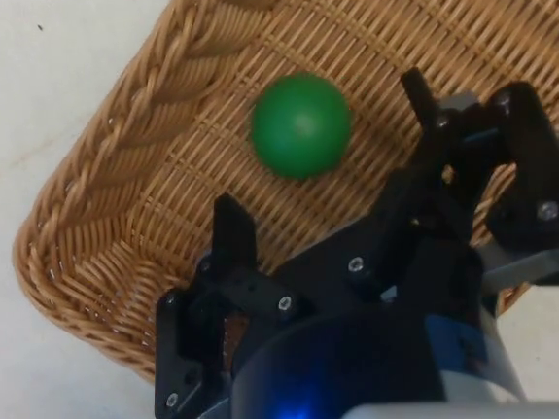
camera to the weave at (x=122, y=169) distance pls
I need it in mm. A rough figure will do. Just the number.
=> 272
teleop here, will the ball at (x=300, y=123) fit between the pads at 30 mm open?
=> Nope.
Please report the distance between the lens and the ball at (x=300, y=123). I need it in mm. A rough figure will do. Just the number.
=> 251
